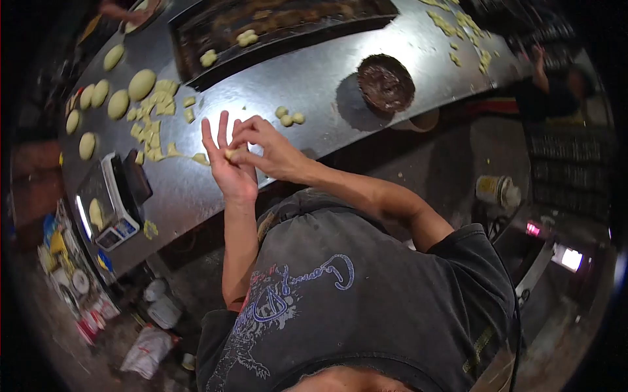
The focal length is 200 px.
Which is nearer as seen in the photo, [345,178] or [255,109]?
[345,178]

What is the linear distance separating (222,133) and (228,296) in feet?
1.084

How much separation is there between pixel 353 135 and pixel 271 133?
0.362 m

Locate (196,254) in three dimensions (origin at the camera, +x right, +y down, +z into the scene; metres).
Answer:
(-0.919, 0.414, 1.301)

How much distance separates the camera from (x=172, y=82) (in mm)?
479

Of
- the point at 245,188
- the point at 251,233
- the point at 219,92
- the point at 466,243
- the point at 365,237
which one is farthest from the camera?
the point at 219,92

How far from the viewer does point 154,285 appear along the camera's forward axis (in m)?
1.211

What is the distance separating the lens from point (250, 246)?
357mm

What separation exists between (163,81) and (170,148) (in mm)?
273

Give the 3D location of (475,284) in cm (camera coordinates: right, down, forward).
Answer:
(17.0, 8.9, 15.1)

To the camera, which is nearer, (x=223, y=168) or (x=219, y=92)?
(x=223, y=168)

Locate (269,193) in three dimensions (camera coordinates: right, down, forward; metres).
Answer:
(-0.254, -0.041, 1.064)

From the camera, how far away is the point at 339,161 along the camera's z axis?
1375 mm

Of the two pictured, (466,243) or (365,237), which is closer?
(466,243)

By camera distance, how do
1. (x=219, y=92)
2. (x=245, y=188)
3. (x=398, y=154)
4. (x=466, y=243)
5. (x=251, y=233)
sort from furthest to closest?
1. (x=398, y=154)
2. (x=219, y=92)
3. (x=251, y=233)
4. (x=245, y=188)
5. (x=466, y=243)

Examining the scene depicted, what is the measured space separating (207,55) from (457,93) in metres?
0.976

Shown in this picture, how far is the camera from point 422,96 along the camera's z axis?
0.616 meters

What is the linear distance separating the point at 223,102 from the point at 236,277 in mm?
513

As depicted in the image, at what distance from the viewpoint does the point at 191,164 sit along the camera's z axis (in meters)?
0.556

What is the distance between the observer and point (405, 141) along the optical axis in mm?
1412

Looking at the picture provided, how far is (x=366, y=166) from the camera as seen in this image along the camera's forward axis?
4.754 feet

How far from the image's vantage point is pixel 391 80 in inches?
20.54

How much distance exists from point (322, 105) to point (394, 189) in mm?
378
